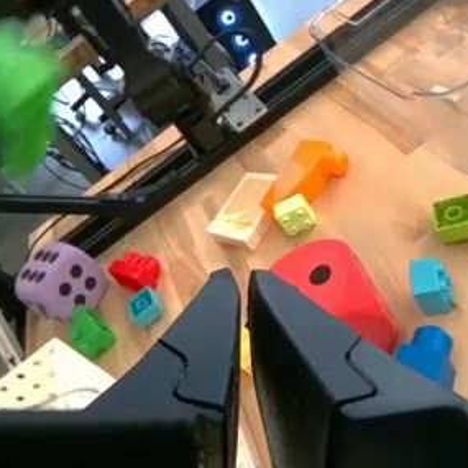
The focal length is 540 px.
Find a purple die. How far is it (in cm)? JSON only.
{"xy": [63, 281], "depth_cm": 64.1}
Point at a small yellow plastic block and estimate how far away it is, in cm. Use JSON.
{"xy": [293, 212], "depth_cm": 53.8}
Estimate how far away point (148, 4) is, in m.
1.620
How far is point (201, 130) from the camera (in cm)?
69.9
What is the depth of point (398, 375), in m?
0.065
